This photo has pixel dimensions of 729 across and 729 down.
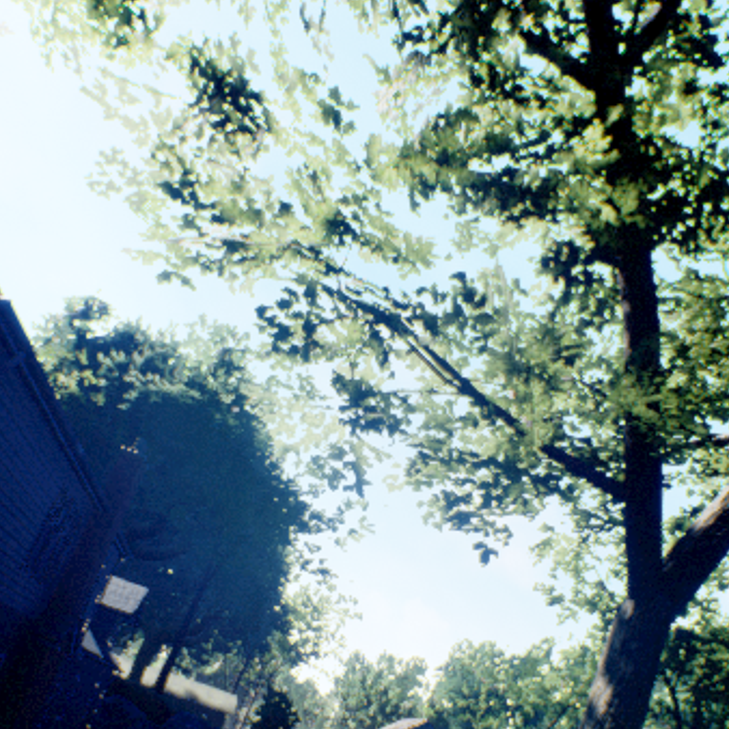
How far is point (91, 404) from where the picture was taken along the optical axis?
52.7 metres

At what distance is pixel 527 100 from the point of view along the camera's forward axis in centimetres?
649

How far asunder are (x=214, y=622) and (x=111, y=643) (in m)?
46.8

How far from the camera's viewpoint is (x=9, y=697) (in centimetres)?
1529

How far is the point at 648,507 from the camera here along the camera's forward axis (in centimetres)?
579

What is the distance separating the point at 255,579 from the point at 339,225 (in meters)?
70.5

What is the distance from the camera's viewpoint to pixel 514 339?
556 centimetres

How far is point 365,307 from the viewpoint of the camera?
16.3 ft

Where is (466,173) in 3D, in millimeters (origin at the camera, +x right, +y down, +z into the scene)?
(551, -985, 3963)

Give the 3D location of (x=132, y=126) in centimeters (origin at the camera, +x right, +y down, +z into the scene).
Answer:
(-202, -200, 650)

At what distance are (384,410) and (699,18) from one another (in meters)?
3.67

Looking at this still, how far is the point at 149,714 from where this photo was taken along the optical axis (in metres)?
40.5

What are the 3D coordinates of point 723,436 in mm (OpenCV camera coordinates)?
(4570, 957, 8771)

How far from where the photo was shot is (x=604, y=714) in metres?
5.18

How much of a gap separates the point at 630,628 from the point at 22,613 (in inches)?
568

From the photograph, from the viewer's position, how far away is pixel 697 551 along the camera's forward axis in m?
5.89
